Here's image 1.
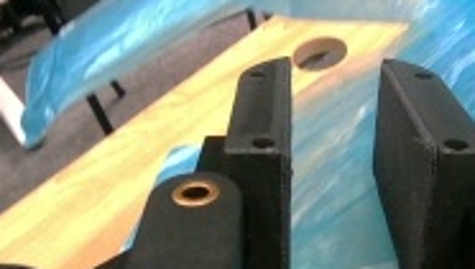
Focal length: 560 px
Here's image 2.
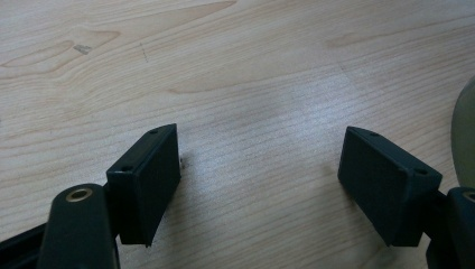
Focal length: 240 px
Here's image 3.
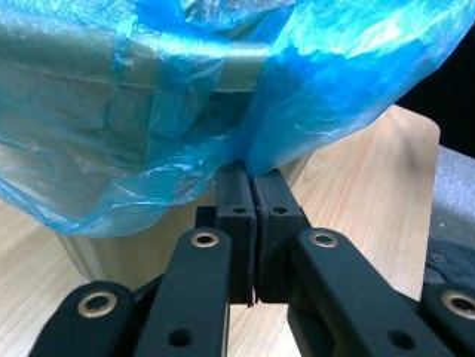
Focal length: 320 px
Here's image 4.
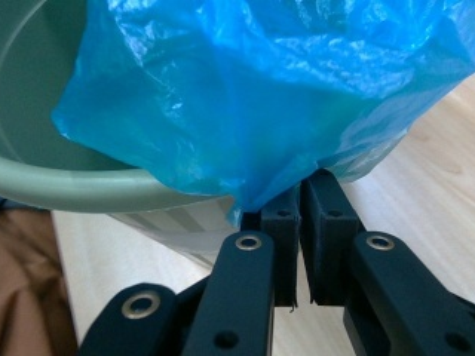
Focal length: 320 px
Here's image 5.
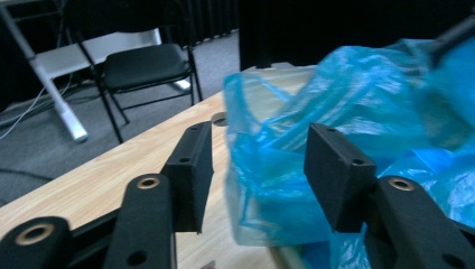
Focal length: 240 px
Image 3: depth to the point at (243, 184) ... 93 mm.
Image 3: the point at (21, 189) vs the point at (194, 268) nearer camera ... The point at (194, 268).
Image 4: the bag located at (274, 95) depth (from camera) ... 68 mm.
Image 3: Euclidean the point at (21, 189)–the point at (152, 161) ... 66 mm.
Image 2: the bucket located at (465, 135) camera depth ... 111 mm.
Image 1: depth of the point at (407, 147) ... 84 mm.
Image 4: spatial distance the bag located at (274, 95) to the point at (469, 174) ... 281 mm.
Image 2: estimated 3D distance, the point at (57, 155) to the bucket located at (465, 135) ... 186 mm.
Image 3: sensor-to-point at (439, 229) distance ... 1140 mm.
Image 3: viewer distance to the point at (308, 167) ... 356 mm.
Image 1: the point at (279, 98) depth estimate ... 90 mm.
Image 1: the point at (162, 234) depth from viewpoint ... 66 mm.
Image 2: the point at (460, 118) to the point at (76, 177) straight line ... 178 mm.
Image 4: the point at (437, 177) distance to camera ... 273 mm.
